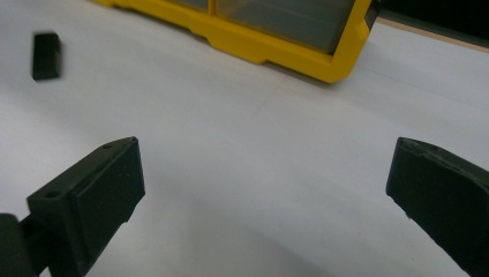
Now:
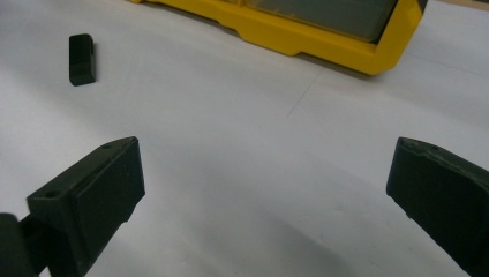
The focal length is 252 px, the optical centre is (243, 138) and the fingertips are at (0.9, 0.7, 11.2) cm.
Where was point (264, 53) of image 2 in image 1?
[233, 61]
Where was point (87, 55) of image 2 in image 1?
[52, 52]
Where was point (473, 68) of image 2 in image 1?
[414, 82]
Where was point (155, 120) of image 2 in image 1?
[122, 119]
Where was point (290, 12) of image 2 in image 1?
[257, 23]
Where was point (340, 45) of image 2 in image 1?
[301, 55]
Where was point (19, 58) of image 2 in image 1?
out of view
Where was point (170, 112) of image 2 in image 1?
[138, 111]
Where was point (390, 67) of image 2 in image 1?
[345, 76]
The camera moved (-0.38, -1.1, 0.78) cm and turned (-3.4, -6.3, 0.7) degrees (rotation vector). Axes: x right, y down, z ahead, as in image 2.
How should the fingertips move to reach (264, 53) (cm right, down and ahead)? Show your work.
Same point in image 1: (233, 61)
Lens distortion: small
With the camera's turn undone = (233, 61) rotated by (3.4, 6.3, -0.7) degrees = (260, 44)
Disparity in y = 44 − 53 = -9 px, too small to triangulate
Depth by eye ≈ 22.1 cm
Right of the camera = (x − centre x) × depth ÷ focal length = (264 − 243) × 22.1 ÷ 252 = 1.8 cm
Down from the camera = (y − centre y) × depth ÷ focal length = (53 − 138) × 22.1 ÷ 252 = -7.5 cm
Offset = (right, down, depth) − fingertips = (1.8, -7.5, 22.1) − (0.9, 0.7, 11.2) = (0.9, -8.2, 10.9) cm
Between the fingers? no
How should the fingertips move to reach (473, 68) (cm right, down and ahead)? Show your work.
Same point in image 1: (414, 82)
Lens distortion: small
With the camera's turn undone = (414, 82) rotated by (3.4, 6.3, -0.7) degrees = (460, 58)
Disparity in x = 460 − 473 = -13 px
Pixels from centre = 460 − 243 = 217 px
Depth = (focal length × move right − pixels from centre × move ahead) ÷ disparity = (252 × (-0.38) − 217 × 0.78) ÷ (-13) = (-95.76 − 169.26) ÷ (-13) = -265.02 ÷ (-13) = 20.4 cm
Right of the camera ≈ 18.8 cm
Down from the camera ≈ -5.7 cm
Offset = (right, down, depth) − fingertips = (18.8, -5.7, 20.4) − (0.9, 0.7, 11.2) = (17.9, -6.4, 9.2) cm
Between the fingers? no
